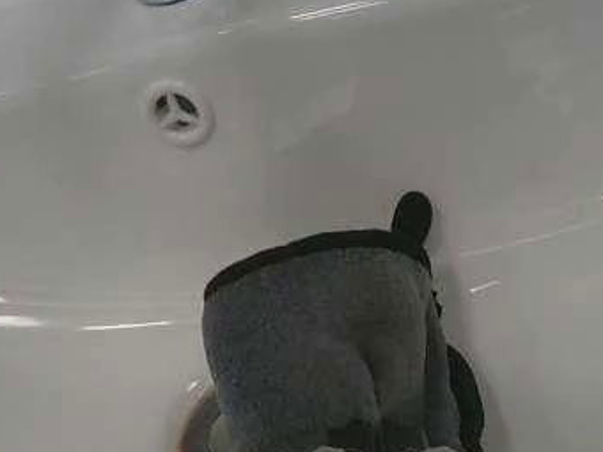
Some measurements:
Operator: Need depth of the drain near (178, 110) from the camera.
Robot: 27.7 centimetres
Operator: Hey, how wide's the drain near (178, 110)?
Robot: 2.9 centimetres
